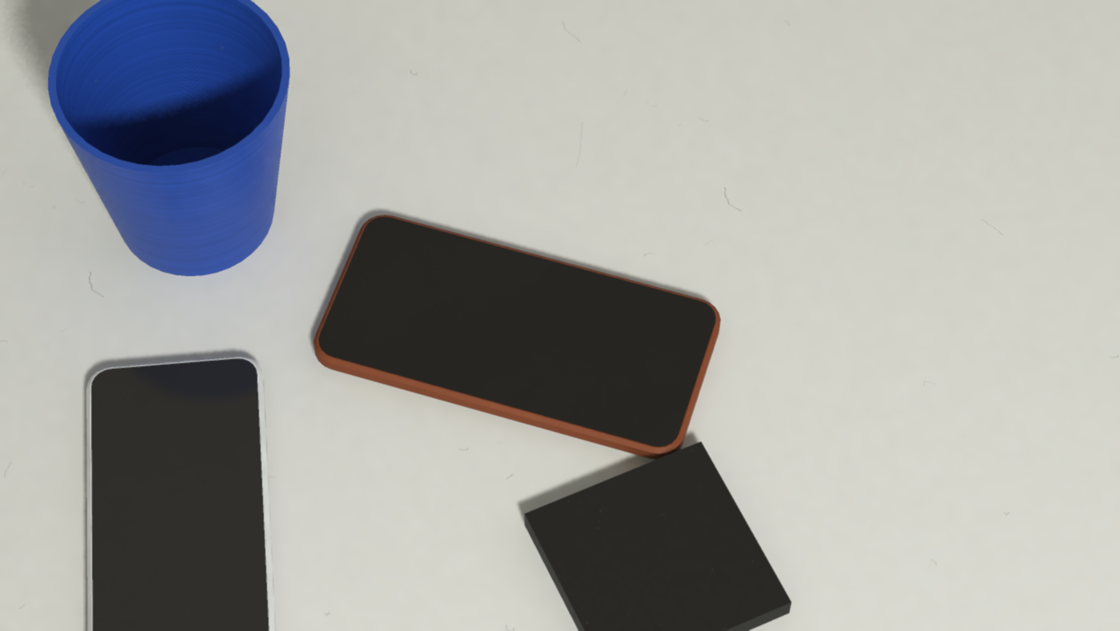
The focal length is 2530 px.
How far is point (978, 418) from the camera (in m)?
0.985
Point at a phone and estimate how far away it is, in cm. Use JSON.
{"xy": [519, 335], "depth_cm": 99.2}
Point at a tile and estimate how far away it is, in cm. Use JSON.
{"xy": [658, 552], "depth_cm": 94.2}
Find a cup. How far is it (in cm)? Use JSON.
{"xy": [177, 114], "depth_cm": 102.7}
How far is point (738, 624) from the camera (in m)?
0.927
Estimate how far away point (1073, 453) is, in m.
0.977
